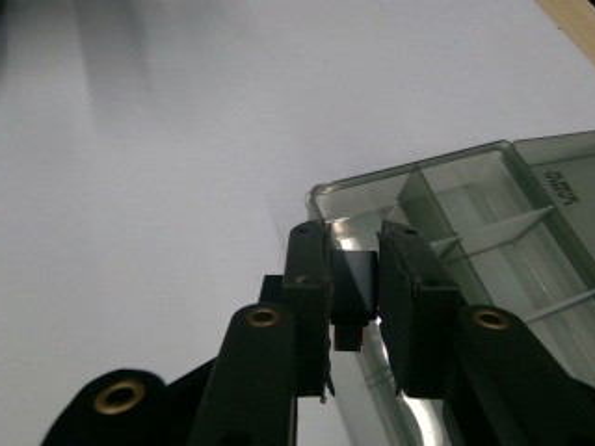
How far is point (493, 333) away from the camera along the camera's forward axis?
0.062 m

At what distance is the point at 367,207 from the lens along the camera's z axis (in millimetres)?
248

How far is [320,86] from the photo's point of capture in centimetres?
30.7

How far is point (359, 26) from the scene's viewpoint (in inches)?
13.53

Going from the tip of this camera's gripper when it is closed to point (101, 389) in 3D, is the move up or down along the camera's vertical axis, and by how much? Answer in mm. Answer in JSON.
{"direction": "down", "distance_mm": 17}

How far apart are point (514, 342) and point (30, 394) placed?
222mm

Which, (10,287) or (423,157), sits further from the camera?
(423,157)

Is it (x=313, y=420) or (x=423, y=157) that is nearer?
(x=313, y=420)

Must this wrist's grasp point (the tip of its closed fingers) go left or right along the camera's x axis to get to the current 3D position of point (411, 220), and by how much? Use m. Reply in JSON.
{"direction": "right", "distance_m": 0.057}

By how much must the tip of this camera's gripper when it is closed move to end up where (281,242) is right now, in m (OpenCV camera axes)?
(-0.022, 0.005, 0.132)

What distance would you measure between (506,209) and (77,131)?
287mm

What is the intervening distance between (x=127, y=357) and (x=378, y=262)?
0.550ft

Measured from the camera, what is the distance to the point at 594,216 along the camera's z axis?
0.258 m

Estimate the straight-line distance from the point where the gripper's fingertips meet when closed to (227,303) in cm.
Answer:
12.9

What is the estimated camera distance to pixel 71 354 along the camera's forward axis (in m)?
0.207

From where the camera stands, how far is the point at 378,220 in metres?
0.251

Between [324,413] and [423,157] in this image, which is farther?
[423,157]

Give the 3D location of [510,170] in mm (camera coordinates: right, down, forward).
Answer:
(130, -32, 241)

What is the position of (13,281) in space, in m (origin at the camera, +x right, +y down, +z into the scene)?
(-0.153, 0.032, 0.223)

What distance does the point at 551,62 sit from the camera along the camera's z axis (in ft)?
1.107

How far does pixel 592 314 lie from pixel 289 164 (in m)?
0.203

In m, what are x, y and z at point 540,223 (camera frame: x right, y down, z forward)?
(0.142, 0.001, 0.230)

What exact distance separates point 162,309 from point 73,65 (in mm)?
202

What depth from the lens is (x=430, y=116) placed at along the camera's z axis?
29.9 cm

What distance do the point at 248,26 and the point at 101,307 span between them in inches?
9.70

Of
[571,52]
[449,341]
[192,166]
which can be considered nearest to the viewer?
[449,341]

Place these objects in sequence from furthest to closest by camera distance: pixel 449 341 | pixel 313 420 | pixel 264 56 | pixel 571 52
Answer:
pixel 571 52 > pixel 264 56 > pixel 313 420 > pixel 449 341
